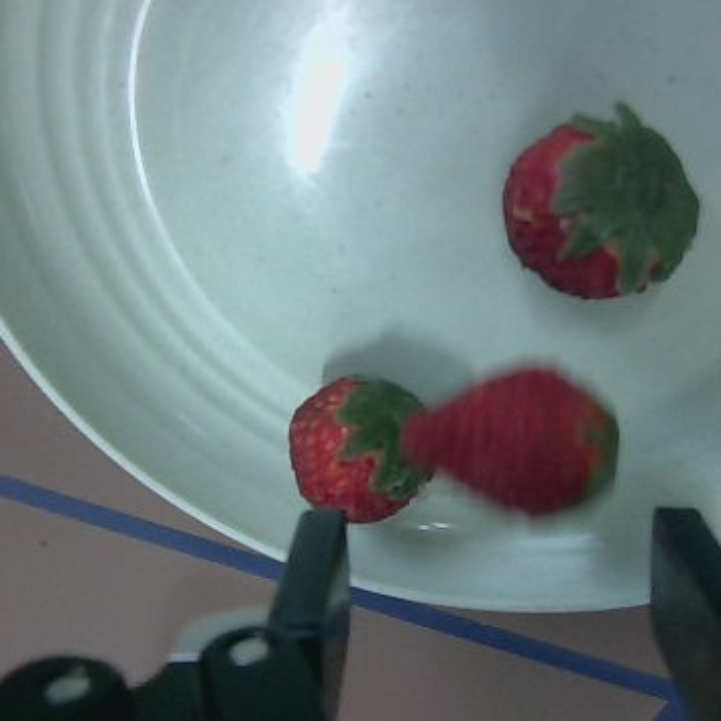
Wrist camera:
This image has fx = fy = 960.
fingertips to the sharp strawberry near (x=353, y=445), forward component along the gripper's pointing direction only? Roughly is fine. 4 cm
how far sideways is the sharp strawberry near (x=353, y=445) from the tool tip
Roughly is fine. left 3 cm
